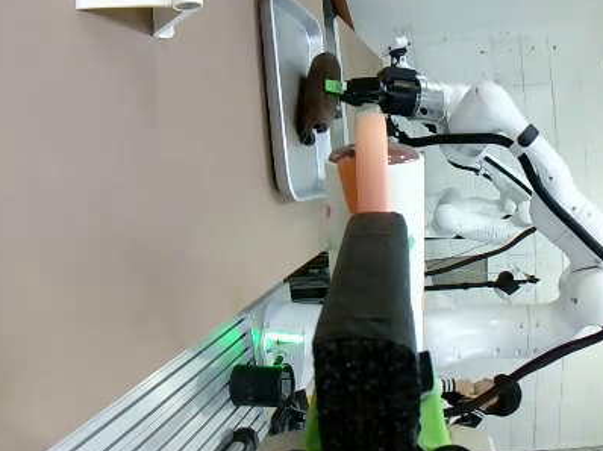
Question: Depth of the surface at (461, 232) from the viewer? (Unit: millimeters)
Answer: about 2095 mm

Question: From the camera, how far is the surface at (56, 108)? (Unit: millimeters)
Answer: about 398 mm

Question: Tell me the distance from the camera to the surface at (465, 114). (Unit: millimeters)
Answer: about 970 mm

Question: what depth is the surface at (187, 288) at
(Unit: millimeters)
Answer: about 585 mm

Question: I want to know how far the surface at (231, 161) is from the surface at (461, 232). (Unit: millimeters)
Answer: about 1563 mm

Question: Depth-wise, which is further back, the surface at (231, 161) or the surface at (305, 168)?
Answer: the surface at (305, 168)

